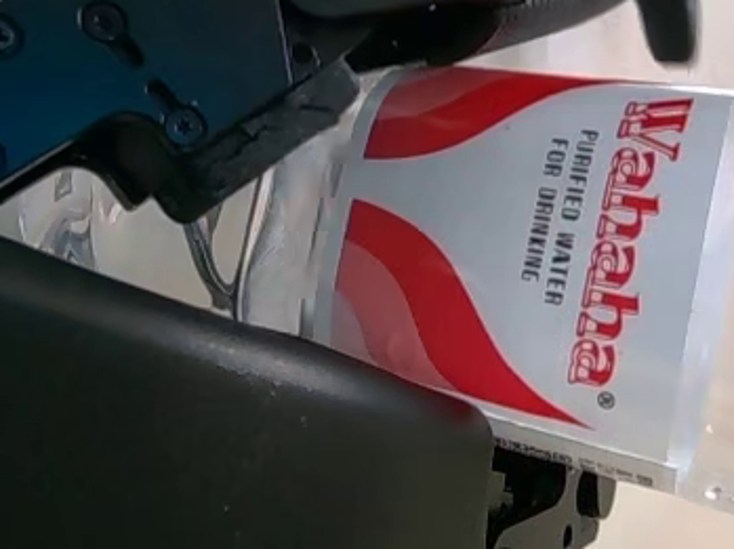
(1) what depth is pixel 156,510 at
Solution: ~2.5 in
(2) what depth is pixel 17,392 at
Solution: ~2.3 in
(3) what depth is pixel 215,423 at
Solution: ~2.6 in
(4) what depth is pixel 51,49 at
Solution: ~2.8 in
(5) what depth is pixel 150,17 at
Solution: ~2.9 in
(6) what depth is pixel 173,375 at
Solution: ~2.5 in
